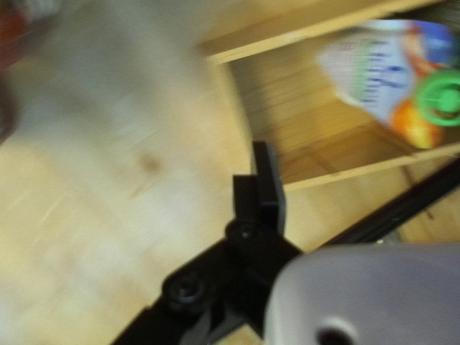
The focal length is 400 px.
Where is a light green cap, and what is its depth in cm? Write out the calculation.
Pixel: (448, 97)
Endpoints: (448, 69), (448, 126)
Size in pixels = 126 − 69 = 57 px
Real size ≈ 3.6 cm
Depth = focal length × real size ÷ size in pixels = 400 × 3.6 ÷ 57 = 25.3 cm
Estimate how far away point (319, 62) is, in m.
0.353
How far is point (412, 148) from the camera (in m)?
0.329
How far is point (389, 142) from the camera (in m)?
0.345
